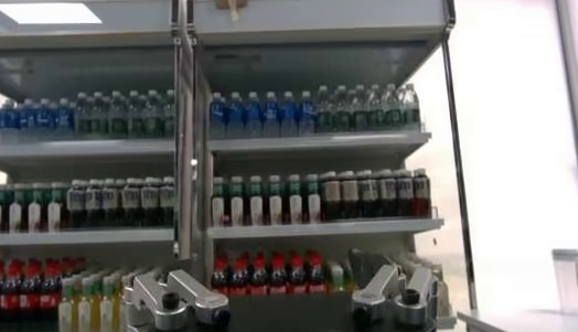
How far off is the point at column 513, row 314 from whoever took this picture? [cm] 110.8 cm or so.
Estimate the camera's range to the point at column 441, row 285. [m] The camera is 1.337 m from the point at column 441, row 285.
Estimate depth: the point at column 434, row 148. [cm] About 190.5 cm from the camera.
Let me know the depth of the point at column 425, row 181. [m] The point at column 425, row 181 sits about 1.419 m away.
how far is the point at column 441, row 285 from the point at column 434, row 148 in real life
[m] Just about 0.792 m.
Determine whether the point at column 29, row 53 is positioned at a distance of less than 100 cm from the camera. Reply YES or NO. NO.
